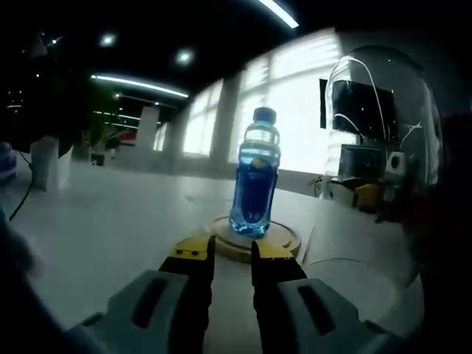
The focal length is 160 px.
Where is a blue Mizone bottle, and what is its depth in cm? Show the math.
Pixel: (259, 150)
Endpoints: (237, 169), (277, 174)
Size in pixels = sqrt((277 - 237)^2 + (174 - 169)^2) = 40 px
Real size: about 6.2 cm
Depth = focal length * real size / size in pixels = 160 * 6.2 / 40 = 24.8 cm
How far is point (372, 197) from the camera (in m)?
0.177
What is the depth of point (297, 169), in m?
1.523
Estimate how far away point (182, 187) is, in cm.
69.1
